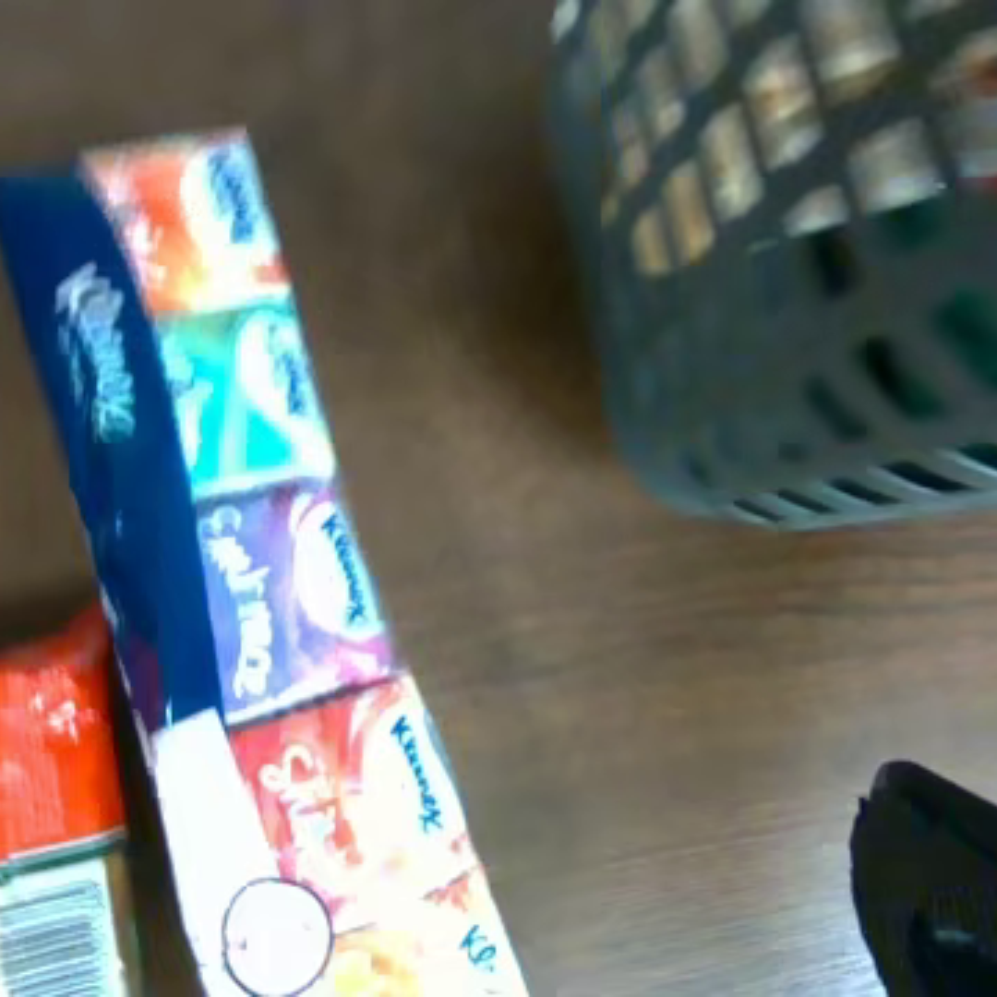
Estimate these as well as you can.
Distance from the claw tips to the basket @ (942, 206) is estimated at 14.6 centimetres.
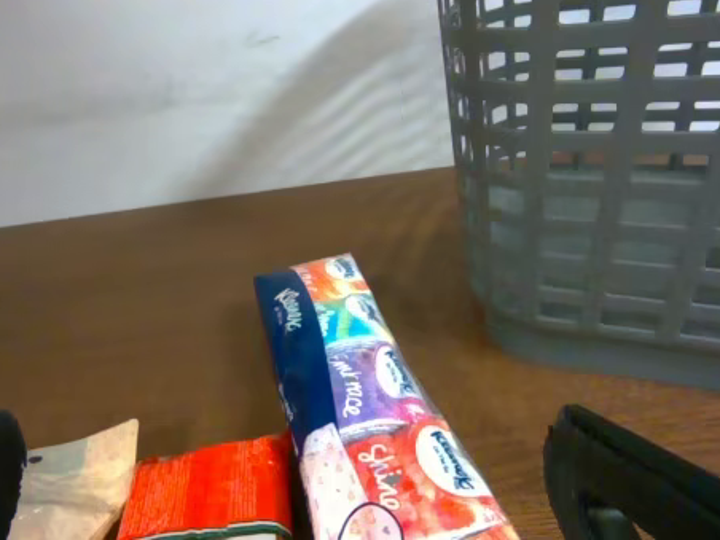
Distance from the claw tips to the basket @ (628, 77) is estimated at 19.8 centimetres.
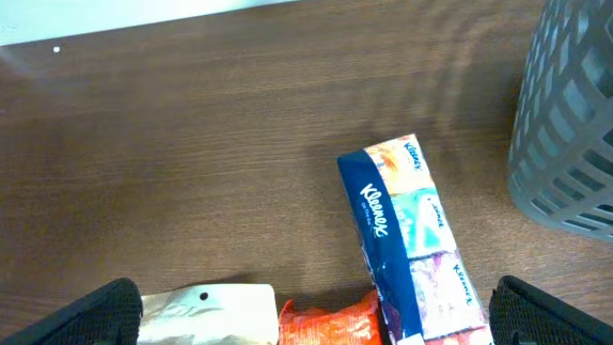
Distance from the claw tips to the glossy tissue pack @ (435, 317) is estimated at 17.8 centimetres.
